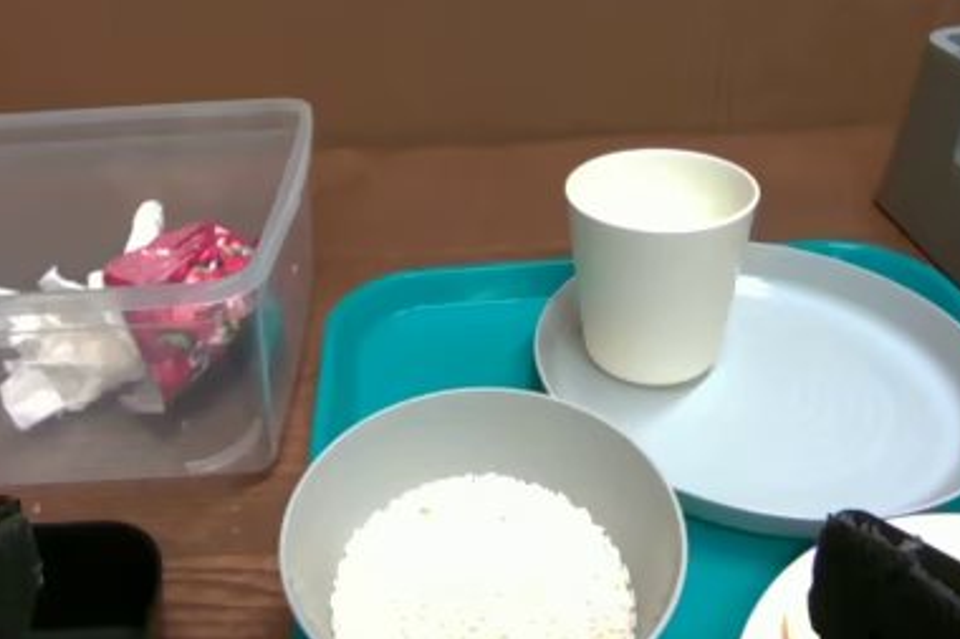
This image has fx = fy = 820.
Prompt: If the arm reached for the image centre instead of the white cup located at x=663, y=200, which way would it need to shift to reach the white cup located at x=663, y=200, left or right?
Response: right

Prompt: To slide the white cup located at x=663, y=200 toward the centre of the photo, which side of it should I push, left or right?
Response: right

